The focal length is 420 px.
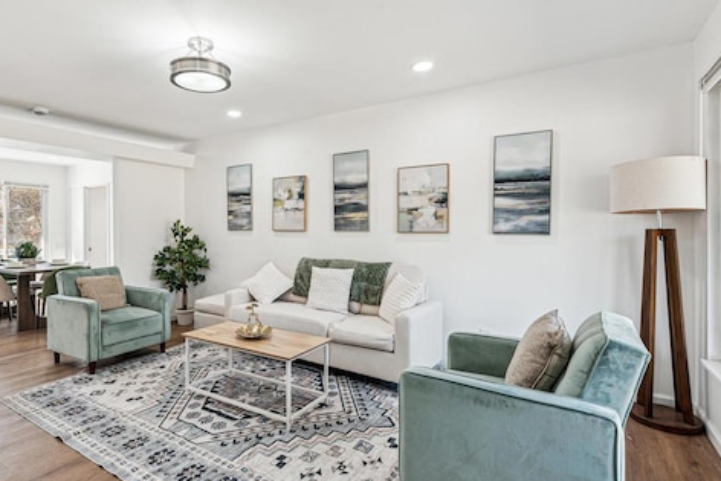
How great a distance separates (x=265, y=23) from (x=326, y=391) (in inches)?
100

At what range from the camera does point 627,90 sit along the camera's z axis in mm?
3298

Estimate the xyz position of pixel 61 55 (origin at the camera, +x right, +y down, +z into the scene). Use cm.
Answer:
(-217, -134, 270)

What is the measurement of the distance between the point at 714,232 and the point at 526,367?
1768mm

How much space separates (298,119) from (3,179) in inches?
214

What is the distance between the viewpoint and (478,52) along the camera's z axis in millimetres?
3093

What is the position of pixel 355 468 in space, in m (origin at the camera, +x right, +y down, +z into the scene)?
(-0.05, 1.20, 2.31)

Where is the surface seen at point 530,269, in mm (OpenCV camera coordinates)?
(1369, 224, 3651)

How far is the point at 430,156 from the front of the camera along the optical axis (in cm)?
405

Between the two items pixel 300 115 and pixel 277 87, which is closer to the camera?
pixel 277 87

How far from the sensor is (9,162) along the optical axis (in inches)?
248

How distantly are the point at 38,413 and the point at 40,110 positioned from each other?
303cm

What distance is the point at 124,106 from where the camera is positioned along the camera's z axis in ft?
13.1

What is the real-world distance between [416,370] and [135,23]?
253 cm

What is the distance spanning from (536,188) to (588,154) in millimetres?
431

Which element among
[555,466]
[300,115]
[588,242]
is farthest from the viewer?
[300,115]

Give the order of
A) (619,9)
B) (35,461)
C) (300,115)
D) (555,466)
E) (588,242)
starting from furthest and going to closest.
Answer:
(300,115) > (588,242) > (619,9) > (35,461) > (555,466)

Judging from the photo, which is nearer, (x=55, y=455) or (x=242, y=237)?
(x=55, y=455)

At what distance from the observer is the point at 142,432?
2.52 meters

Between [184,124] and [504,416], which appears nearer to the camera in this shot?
[504,416]

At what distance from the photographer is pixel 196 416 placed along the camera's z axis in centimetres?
278

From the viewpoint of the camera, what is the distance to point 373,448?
8.27ft

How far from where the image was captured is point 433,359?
3726 millimetres
